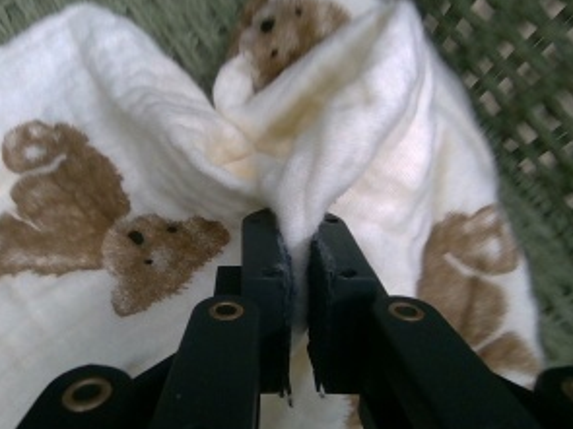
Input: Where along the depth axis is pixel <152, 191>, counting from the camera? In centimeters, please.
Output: 13.1 cm
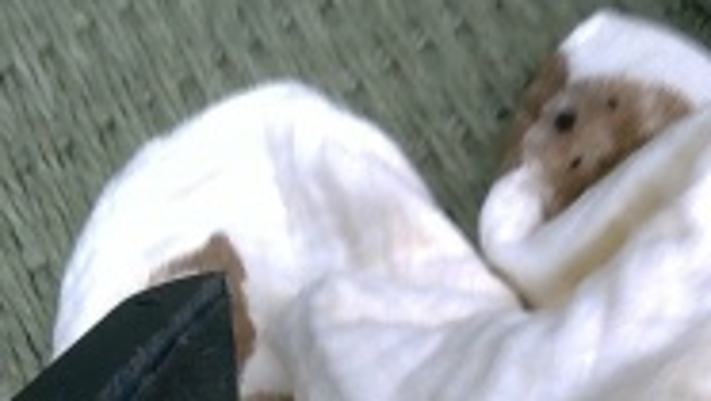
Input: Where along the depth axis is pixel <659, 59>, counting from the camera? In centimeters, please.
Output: 16.3 cm
